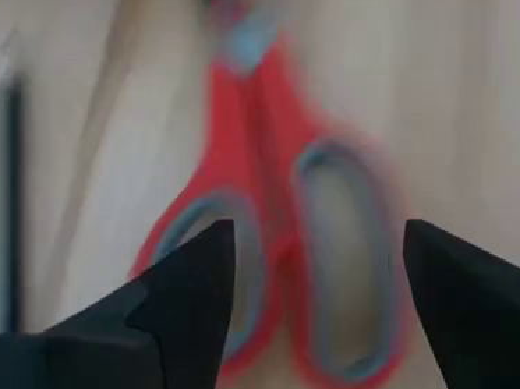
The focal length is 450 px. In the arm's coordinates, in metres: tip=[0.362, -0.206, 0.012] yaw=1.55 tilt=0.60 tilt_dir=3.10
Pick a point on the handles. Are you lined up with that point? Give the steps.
Handles: pixel (292, 243)
Going straight down, the gripper lands at: (315, 247)
Error right in the image: about -0.007 m
Error up in the image: about 0.001 m
Image right, in the arm's axes = (cos(yaw), sin(yaw)) = (cos(1.55), sin(1.55)) = (0.021, 1.000)
Image up, in the arm's axes = (-sin(yaw), cos(yaw)) = (-1.000, 0.021)
Move = error right * image right + error up * image up = -0.007 * (0.021, 1.000) + 0.001 * (-1.000, 0.021) = (-0.001, -0.007) m
Target = tip + move = (0.362, -0.206) + (-0.001, -0.007) = (0.361, -0.213) m
Distance to move = sqrt((-0.001)^2 + (-0.007)^2) = 0.007 m
Lined up (within 0.02 m)? 0.007 < 0.02, so yes
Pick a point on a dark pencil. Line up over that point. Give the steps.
Dark pencil: pixel (9, 200)
Going straight down, the gripper lands at: (315, 247)
Error right in the image: about -0.090 m
Error up in the image: about 0.014 m
Image right, in the arm's axes = (cos(yaw), sin(yaw)) = (cos(1.55), sin(1.55)) = (0.021, 1.000)
Image up, in the arm's axes = (-sin(yaw), cos(yaw)) = (-1.000, 0.021)
Move = error right * image right + error up * image up = -0.090 * (0.021, 1.000) + 0.014 * (-1.000, 0.021) = (-0.016, -0.090) m
Target = tip + move = (0.362, -0.206) + (-0.016, -0.090) = (0.346, -0.296) m
Distance to move = sqrt((-0.016)^2 + (-0.090)^2) = 0.091 m
Lined up before the move (within 0.02 m)? 0.091 >= 0.02, so no
